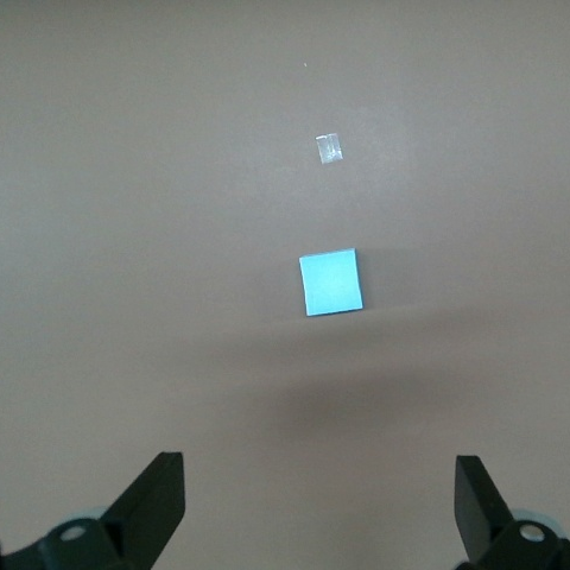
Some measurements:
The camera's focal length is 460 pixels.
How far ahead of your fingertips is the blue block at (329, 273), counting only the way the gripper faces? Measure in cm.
roughly 32.6 cm
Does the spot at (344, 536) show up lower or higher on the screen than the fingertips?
lower
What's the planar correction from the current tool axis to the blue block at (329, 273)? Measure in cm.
1.2 cm to the left, 5.1 cm up
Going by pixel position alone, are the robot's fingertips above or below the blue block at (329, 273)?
below
